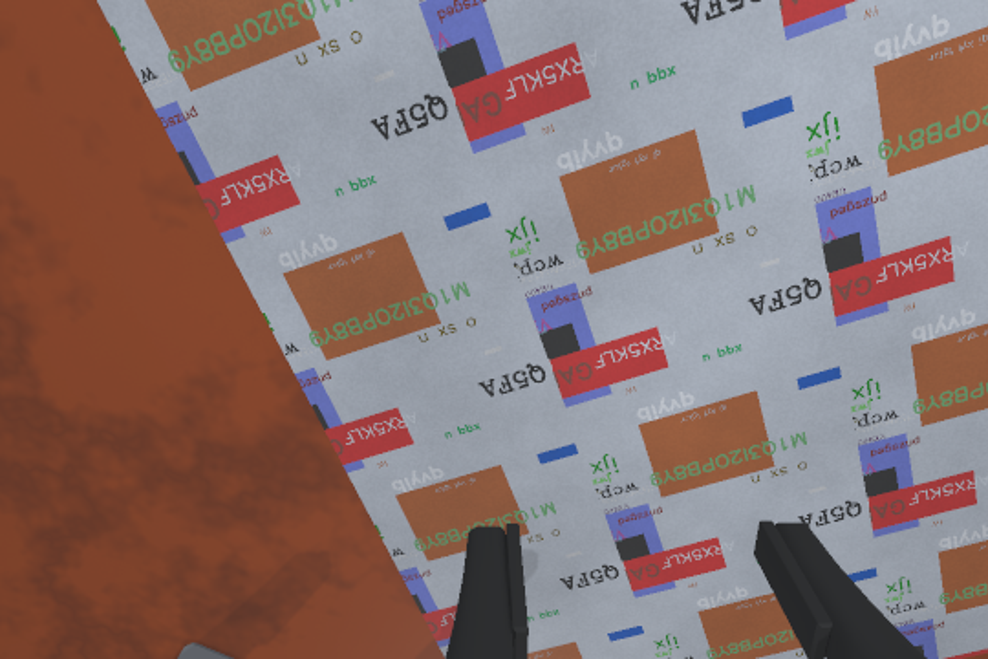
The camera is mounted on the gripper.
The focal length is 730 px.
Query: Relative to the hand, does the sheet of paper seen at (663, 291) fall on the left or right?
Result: Right
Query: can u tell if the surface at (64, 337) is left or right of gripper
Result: Left
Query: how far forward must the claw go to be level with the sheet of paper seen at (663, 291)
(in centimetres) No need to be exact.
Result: 7 centimetres
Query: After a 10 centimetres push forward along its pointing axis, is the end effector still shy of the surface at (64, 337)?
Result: No
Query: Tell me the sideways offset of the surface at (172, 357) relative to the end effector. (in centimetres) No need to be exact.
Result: Left by 11 centimetres
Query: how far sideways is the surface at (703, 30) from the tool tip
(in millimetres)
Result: Right by 21 millimetres
